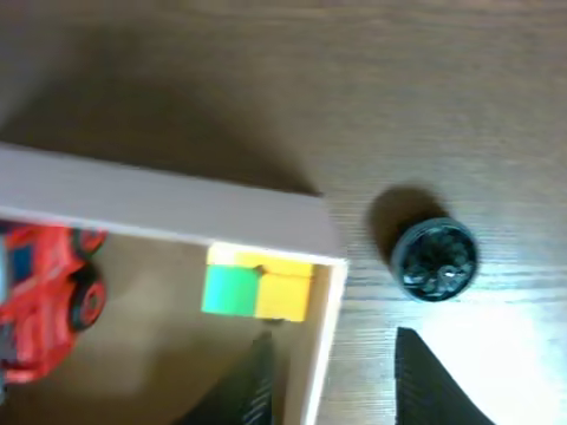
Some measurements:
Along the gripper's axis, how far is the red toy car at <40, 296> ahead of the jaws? 75 millimeters
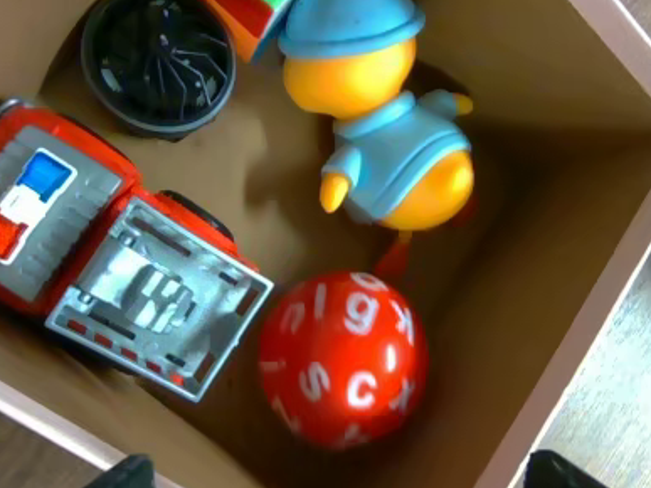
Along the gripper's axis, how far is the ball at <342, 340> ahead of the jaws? 95 millimeters
